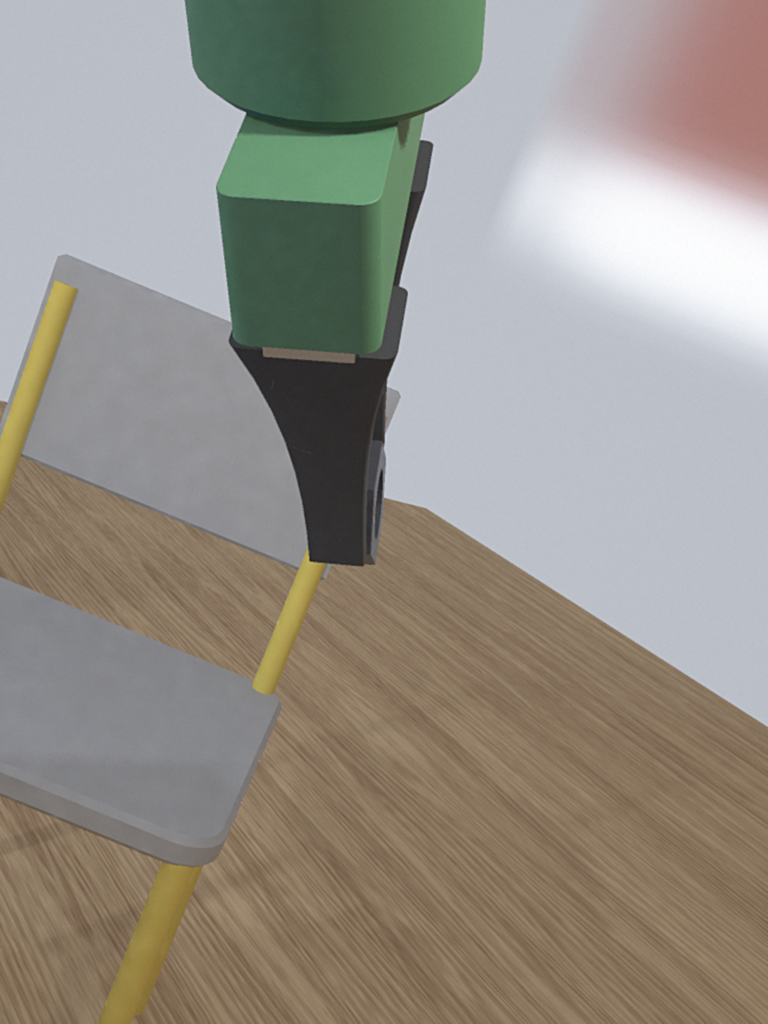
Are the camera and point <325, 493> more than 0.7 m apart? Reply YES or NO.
NO.
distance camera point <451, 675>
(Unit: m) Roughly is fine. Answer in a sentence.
It's about 3.3 m away.
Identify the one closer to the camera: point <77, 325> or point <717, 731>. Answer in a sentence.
That's point <77, 325>.
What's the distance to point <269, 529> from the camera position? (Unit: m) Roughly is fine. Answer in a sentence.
The depth is 1.3 m.
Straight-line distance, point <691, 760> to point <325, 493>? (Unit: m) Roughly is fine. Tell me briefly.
Around 3.4 m.
